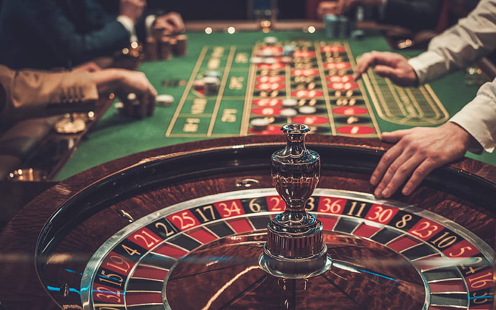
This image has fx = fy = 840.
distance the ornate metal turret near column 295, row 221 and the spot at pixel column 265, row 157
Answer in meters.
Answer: Approximately 0.25 meters.
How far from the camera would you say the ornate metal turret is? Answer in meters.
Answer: Approximately 1.17 meters.
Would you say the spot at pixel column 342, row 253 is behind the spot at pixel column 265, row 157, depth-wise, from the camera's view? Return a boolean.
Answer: False
